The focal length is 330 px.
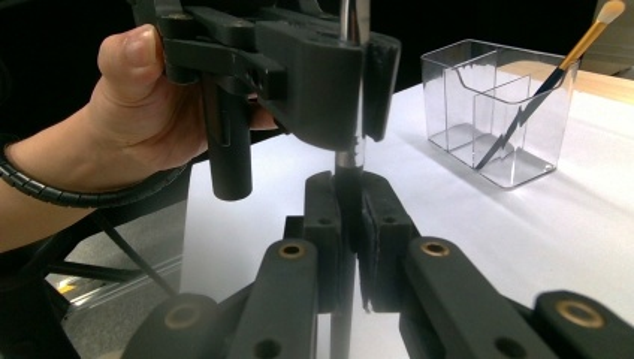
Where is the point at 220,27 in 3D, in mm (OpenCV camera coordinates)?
(-32, -51, 108)

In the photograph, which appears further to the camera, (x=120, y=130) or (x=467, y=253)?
(x=467, y=253)

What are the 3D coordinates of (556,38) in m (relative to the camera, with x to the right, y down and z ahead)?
(0.754, -0.444, 1.006)

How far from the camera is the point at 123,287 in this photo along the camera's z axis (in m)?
1.376

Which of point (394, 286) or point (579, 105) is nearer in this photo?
point (394, 286)

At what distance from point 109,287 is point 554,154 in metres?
1.645

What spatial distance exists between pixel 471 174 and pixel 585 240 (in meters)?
0.109

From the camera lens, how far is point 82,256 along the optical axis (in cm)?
165.8

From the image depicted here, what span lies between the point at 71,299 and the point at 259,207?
1529 millimetres

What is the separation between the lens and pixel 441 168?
0.340 m

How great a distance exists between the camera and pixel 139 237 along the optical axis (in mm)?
1617

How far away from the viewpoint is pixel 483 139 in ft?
0.956

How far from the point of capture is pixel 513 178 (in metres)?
0.286

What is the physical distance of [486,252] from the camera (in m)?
0.244

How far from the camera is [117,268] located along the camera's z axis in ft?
4.940

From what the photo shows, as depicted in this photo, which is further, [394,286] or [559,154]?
[559,154]

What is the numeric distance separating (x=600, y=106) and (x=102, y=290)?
1718 millimetres

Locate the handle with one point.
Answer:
(344, 192)
